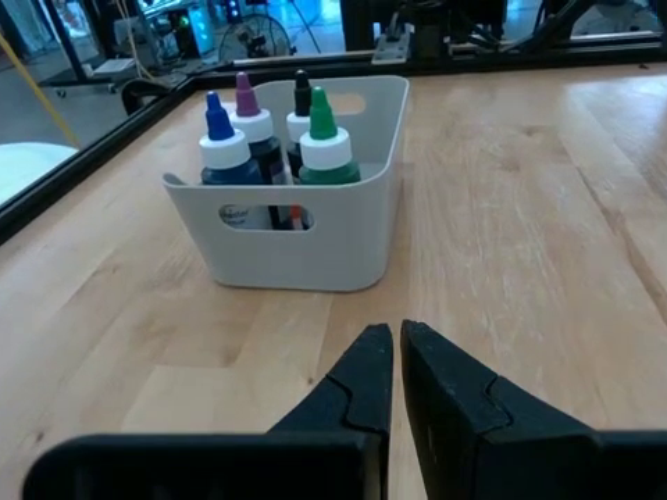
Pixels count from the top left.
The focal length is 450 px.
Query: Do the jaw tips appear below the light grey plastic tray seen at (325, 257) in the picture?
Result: Yes.
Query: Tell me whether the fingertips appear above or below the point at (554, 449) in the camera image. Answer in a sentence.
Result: In the camera image, the fingertips are above the point at (554, 449).
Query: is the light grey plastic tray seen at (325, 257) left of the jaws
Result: yes
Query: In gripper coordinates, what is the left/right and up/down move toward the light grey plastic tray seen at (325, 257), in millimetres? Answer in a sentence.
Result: To line the gripper up with the light grey plastic tray seen at (325, 257) in its own frame, it should move 25 millimetres to the left and 38 millimetres down.
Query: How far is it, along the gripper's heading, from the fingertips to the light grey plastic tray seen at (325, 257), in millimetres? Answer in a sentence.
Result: The forward offset of the light grey plastic tray seen at (325, 257) from the gripper's fingertips along the gripper's pointing direction is 156 millimetres.
